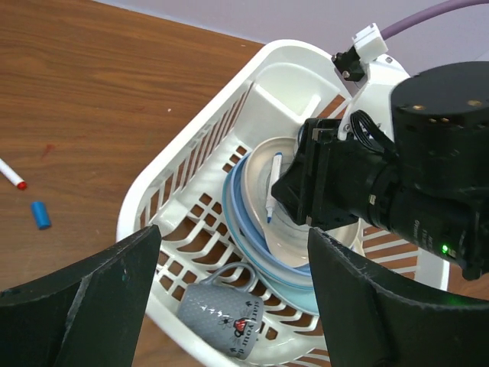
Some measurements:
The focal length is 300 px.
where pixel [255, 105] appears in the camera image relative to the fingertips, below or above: Above
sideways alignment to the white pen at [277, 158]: Right: 2.0 inches
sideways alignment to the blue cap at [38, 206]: Left: 9.2 inches
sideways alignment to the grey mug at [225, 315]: Left: 0.7 inches
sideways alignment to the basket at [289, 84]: Right: 2.7 inches
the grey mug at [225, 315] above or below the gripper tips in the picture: Below
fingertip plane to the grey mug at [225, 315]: 1.0 inches
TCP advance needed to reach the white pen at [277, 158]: 9.2 inches
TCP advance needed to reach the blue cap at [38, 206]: 5.0 inches
